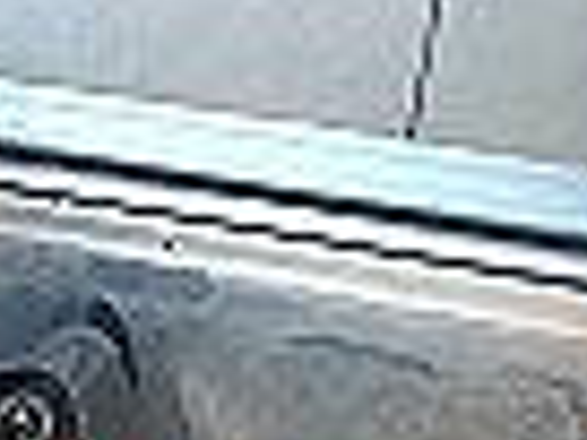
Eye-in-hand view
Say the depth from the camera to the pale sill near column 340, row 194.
968 mm.
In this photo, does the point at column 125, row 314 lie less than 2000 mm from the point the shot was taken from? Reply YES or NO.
YES.
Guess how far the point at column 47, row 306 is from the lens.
964 mm.
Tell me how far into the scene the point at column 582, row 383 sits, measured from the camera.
969 mm.
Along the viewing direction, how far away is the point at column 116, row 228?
973 mm.
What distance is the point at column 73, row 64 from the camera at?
1009 mm.
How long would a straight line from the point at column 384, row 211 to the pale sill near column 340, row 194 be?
57 mm.
